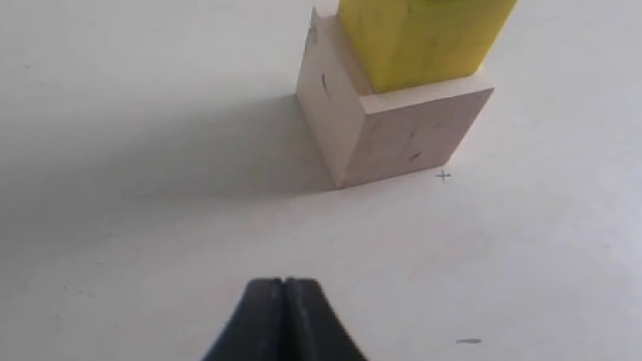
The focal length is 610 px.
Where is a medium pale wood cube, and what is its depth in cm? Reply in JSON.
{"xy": [375, 136], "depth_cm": 33.4}
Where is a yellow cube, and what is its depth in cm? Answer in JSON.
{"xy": [411, 39], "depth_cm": 29.1}
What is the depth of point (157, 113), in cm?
39.1
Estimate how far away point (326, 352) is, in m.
0.088
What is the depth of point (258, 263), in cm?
34.3
